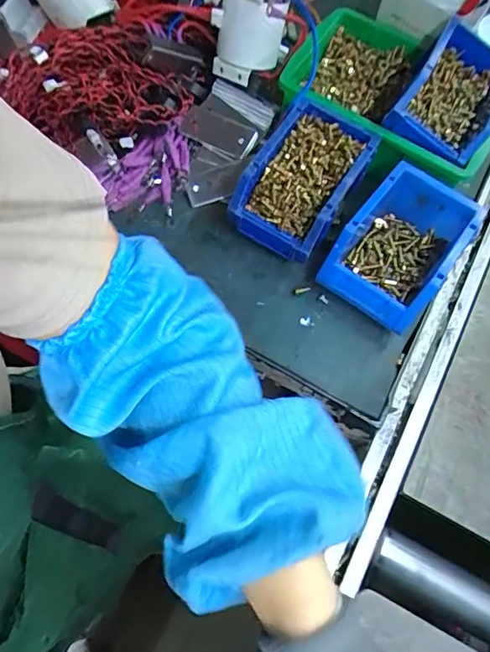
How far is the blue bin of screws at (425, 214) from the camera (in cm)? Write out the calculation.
Endpoints: (442, 183), (357, 309)
Physical span ≈ 16.3 cm
Span in pixels = √((442 − 357)² + (309 − 183)²) = 152 px
Focal length ≈ 490 px
Distance = focal length × physical span / span in pixels = 490 × 16.3 / 152 = 52.5 cm
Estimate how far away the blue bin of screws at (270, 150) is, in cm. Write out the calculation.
Endpoints: (337, 114), (257, 244)
Physical span ≈ 17.2 cm
Span in pixels = √((337 − 257)² + (244 − 114)²) = 153 px
Distance = focal length × physical span / span in pixels = 490 × 17.2 / 153 = 55.1 cm
